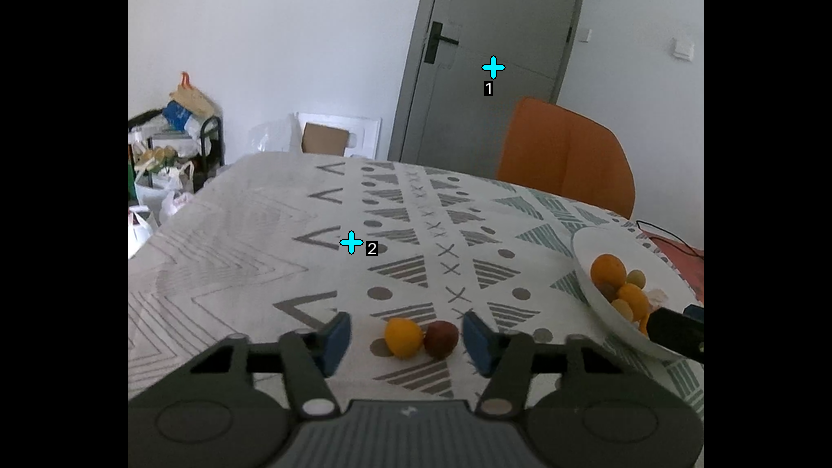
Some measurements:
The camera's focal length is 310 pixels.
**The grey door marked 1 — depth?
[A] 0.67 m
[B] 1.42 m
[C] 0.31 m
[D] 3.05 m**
[B]

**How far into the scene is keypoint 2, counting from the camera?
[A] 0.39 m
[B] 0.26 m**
[B]

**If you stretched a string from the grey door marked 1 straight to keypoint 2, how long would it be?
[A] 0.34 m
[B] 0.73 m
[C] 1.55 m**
[C]

